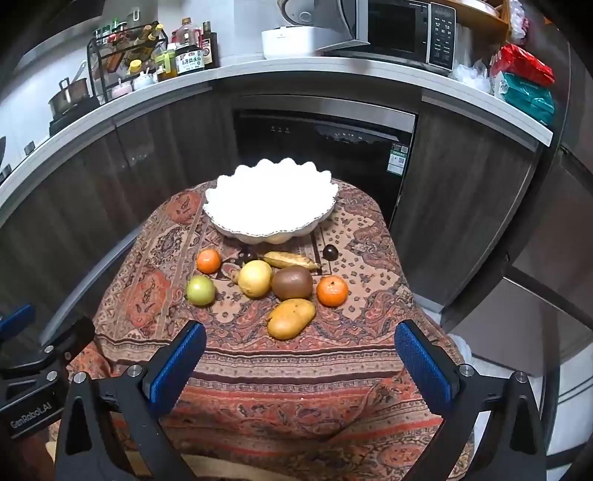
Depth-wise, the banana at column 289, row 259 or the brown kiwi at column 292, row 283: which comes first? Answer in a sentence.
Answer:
It's the brown kiwi.
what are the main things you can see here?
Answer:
fruit, a scalloped dish, a covered table, a microwave, bottles, a pot, robot grippers
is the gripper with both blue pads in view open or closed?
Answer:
wide open
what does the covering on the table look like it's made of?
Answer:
it looks like woven fabric.
